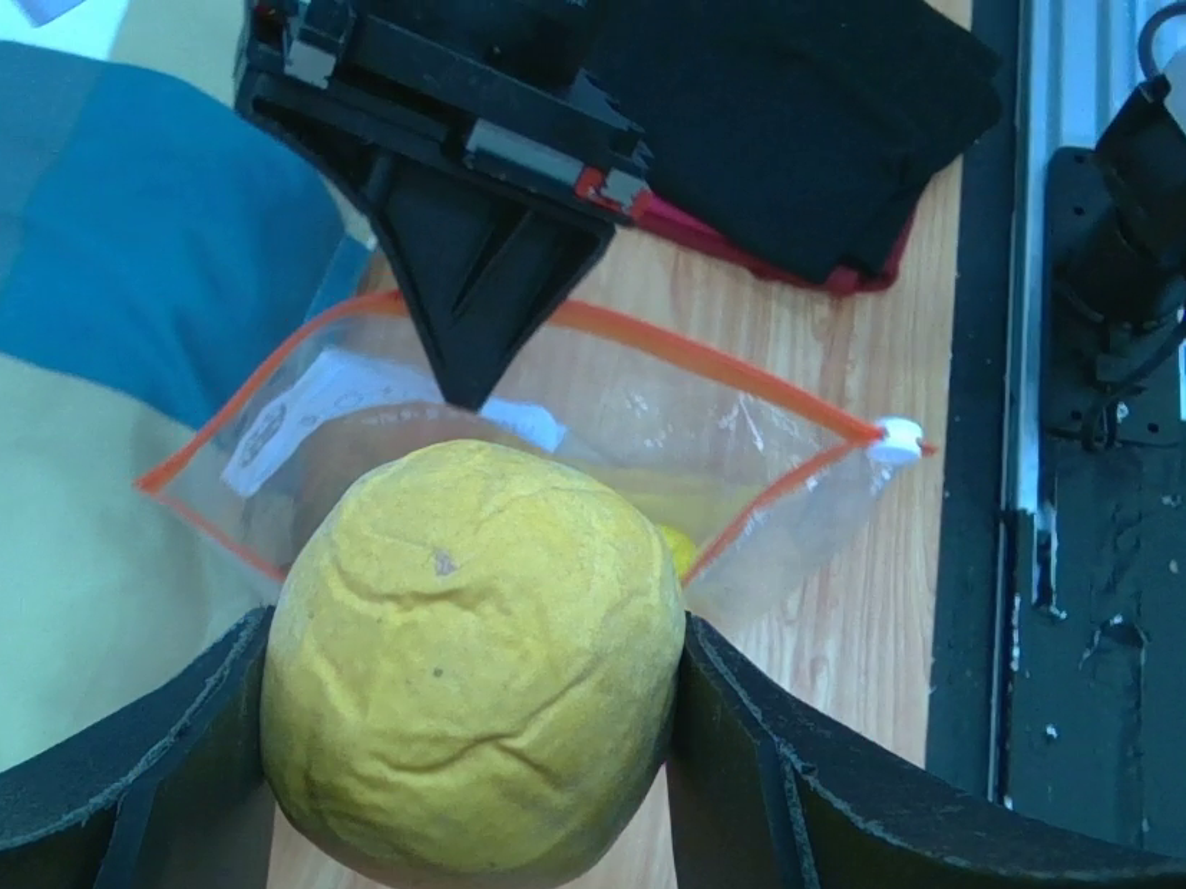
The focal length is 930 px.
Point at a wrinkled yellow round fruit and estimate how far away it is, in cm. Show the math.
Position in the image: (475, 663)
Endpoints: (268, 637), (671, 704)
Size in the image = sqrt((671 - 268)^2 + (704 - 637)^2) = 409 px
Physical size: about 5.5 cm
Distance = focal length * physical size / size in the image = 930 * 5.5 / 409 = 12.5 cm
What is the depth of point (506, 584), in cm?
11.9
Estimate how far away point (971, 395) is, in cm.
53.7
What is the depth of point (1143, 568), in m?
0.488
